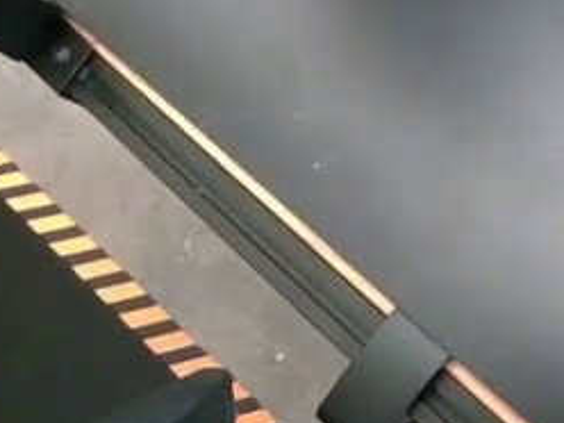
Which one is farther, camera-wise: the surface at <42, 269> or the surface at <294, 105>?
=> the surface at <42, 269>
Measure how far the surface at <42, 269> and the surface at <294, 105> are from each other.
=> ~116 centimetres
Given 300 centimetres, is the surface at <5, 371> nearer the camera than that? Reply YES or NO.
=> YES
